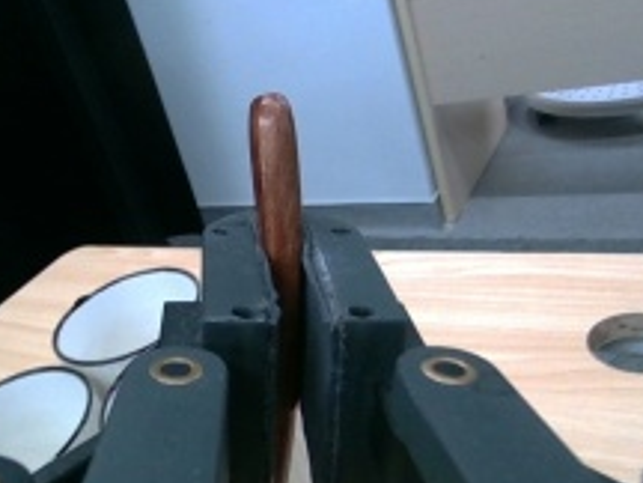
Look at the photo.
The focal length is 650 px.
Prompt: distance camera the spoon handle at (275, 168)
1: 4 inches
2: 8 inches
3: 2 inches
Response: 1

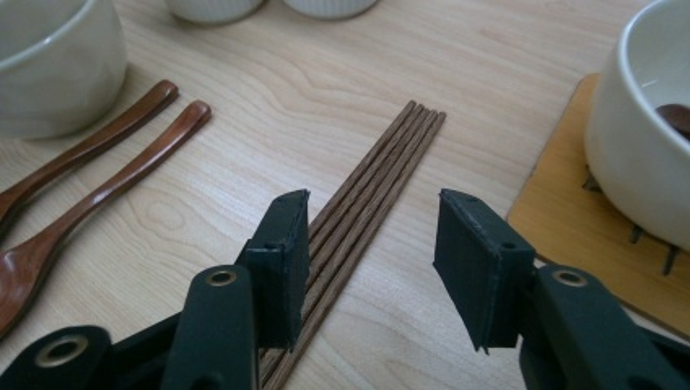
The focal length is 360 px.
Prompt: distance camera the chopsticks at (358, 218)
1: 7 inches
2: 14 inches
Response: 1

